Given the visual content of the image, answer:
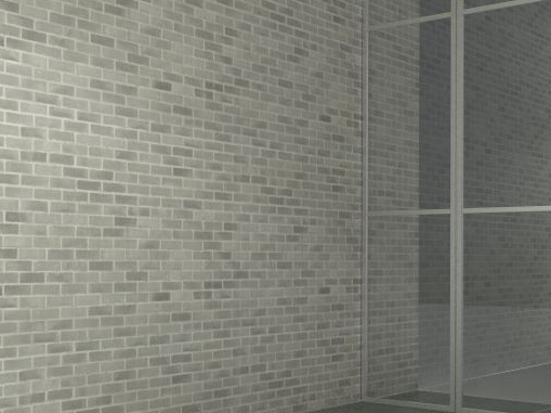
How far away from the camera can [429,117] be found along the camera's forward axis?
33.0 ft

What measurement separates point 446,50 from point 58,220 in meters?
4.75

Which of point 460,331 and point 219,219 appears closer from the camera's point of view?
point 219,219

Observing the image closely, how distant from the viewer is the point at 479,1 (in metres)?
9.80

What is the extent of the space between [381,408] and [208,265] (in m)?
2.78

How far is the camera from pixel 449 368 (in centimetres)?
978

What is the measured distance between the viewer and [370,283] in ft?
34.0

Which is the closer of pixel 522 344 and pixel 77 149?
pixel 77 149

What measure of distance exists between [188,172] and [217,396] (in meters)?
1.99

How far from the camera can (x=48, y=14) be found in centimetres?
699

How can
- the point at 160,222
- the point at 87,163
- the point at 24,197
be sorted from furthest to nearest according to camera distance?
the point at 160,222
the point at 87,163
the point at 24,197

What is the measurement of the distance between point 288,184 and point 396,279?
5.53ft

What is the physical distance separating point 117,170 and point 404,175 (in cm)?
371

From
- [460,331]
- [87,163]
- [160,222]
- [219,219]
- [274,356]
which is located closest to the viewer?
[87,163]

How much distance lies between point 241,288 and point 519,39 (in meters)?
3.59

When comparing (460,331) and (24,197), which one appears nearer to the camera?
(24,197)

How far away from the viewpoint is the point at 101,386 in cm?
729

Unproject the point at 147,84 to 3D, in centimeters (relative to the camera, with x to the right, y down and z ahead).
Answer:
(-104, -100, 783)

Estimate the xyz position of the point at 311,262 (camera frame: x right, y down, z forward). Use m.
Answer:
(0.35, 0.56, 9.67)

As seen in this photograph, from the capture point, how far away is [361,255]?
34.2 ft

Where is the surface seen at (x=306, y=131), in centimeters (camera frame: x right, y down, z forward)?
(30, -74, 966)

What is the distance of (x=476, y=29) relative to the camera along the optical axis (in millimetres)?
9798

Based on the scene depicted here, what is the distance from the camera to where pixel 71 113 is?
7.15 m
